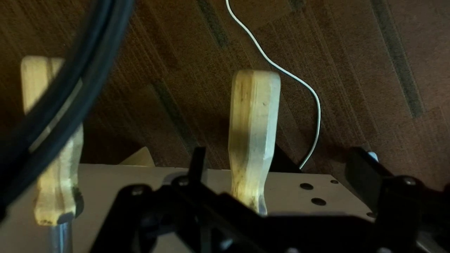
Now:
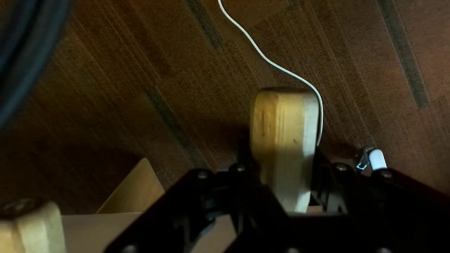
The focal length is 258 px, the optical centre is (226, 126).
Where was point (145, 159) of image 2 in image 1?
[145, 147]
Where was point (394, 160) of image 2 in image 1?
[389, 167]
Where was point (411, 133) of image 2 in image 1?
[406, 141]
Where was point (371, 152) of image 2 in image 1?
hidden
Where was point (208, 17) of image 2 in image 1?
[216, 17]
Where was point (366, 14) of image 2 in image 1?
[364, 24]
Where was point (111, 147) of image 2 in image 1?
[115, 134]
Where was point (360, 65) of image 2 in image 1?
[357, 71]
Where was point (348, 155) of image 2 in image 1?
[343, 159]
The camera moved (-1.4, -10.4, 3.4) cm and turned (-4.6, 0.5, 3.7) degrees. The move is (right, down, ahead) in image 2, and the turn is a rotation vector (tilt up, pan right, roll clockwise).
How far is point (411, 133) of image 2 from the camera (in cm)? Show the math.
Match in image 1: (406, 141)
Lens distortion: small
Corrected for the turn = (406, 141) rotated by (4.6, -0.5, -3.7) degrees = (403, 109)
Disparity in y = 109 − 133 = -24 px
Pixels from centre = 109 − 126 = -17 px
Depth = (focal length × move down − pixels from centre × move ahead) / disparity = (258 × (-10.4) − (-17) × 3.4) / (-24) = (-2683.2 − (-57.8)) / (-24) = -2625.4 / (-24) = 109.4 cm
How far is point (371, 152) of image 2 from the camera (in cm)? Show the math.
Match in image 1: hidden, so can't triangulate
Depth ≈ 98.4 cm
